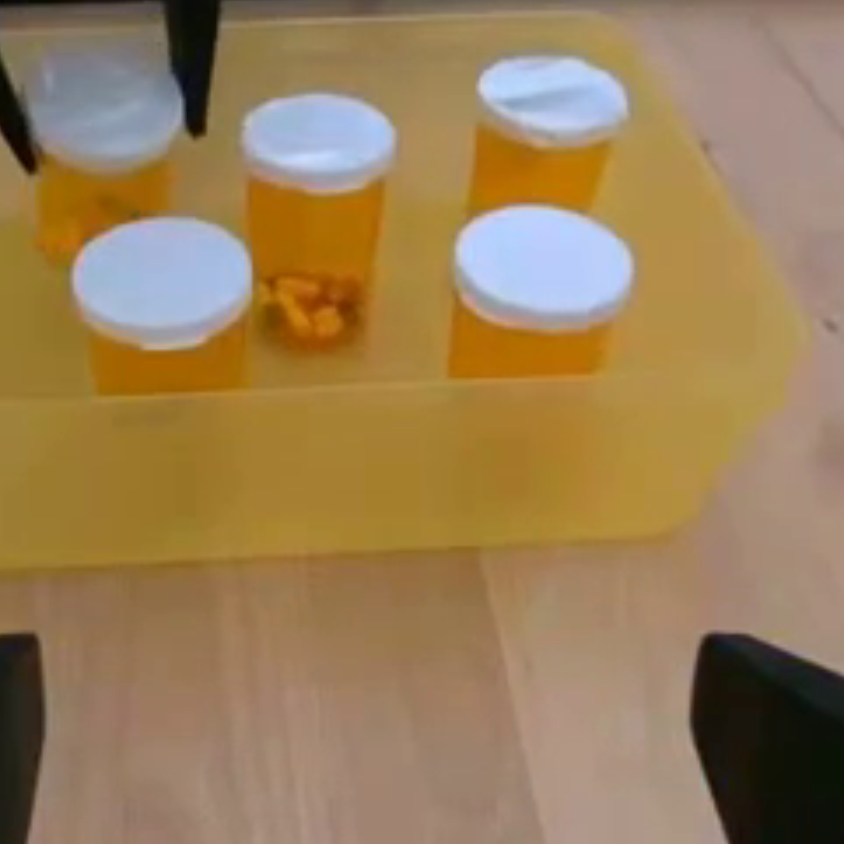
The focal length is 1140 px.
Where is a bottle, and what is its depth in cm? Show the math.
Pixel: (544, 264)
Endpoints: (457, 292), (628, 292)
Size in the image = 628 - 457 = 171 px
Real size ≈ 4.1 cm
Distance from the camera = focal length * real size / size in the image = 1140 * 4.1 / 171 = 27.3 cm
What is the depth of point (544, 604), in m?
0.295
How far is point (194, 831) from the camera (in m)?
0.254
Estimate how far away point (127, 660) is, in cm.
28.5
